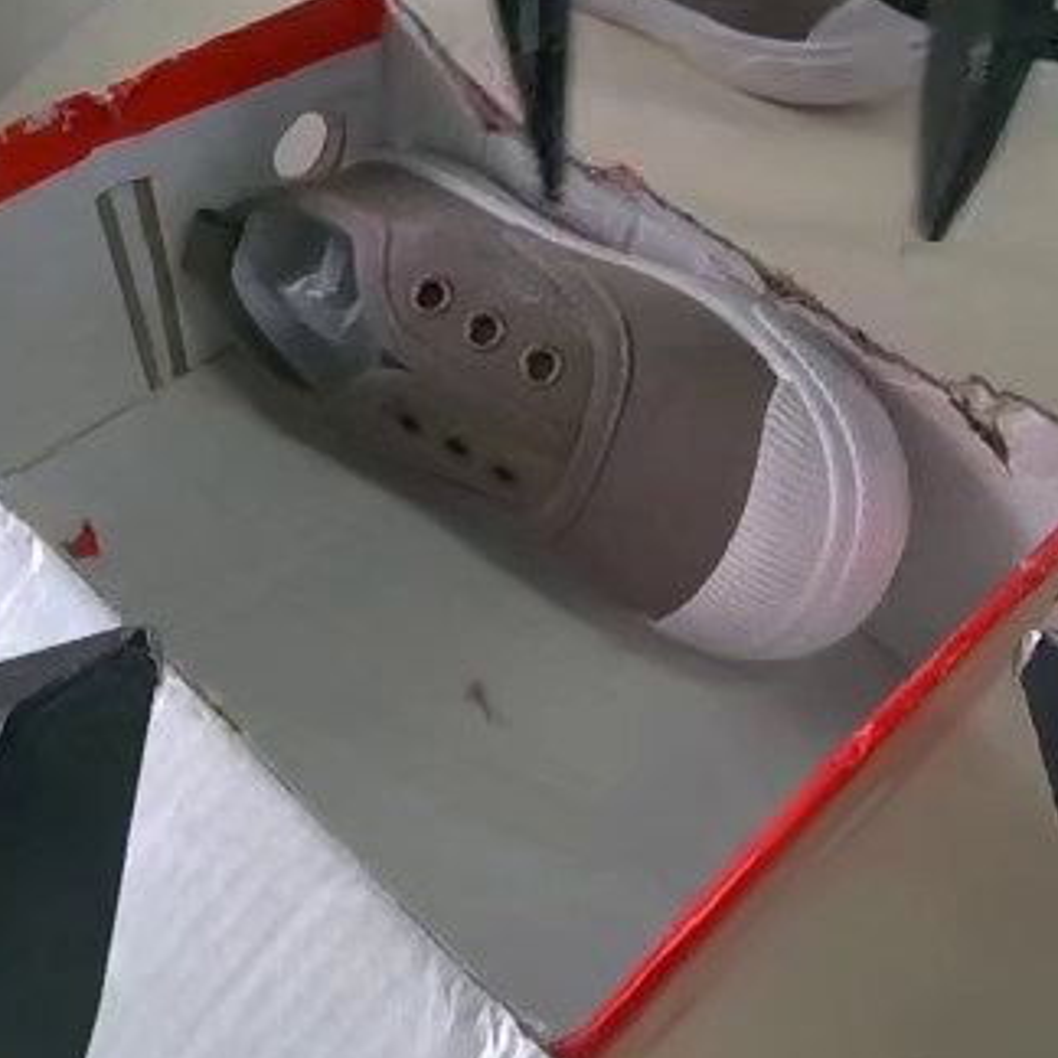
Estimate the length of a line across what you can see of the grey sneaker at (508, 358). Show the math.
Real size ≈ 15.4 cm
Opposite edges: (236, 212), (892, 564)
Apparent size = √((892 − 236)² + (564 − 212)²) = 744 px
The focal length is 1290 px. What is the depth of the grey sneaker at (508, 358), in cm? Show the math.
Distance = focal length × real size ÷ apparent size = 1290 × 15.4 ÷ 744 = 26.7 cm
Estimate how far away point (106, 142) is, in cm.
26.2
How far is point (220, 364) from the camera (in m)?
0.32
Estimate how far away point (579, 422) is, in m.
0.25
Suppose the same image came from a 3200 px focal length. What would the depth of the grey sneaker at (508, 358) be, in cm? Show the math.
Distance = focal length × real size ÷ apparent size = 3200 × 15.4 ÷ 744 = 66.2 cm
